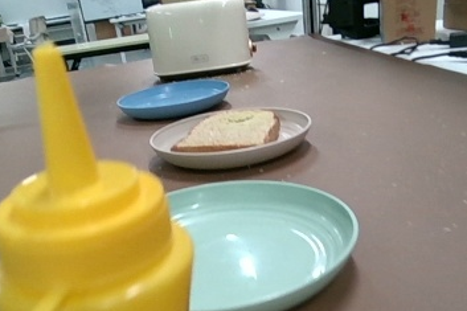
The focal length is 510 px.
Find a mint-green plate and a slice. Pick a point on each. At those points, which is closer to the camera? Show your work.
Mint-green plate: pixel (273, 242), depth ≈ 38.8 cm
Slice: pixel (244, 127), depth ≈ 64.3 cm
Comparison: 38.8 < 64.3
Closer to the camera: mint-green plate
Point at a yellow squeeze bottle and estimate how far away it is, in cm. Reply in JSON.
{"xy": [85, 230], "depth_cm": 9.7}
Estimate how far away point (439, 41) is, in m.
1.21
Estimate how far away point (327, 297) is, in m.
0.33
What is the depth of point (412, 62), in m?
1.04
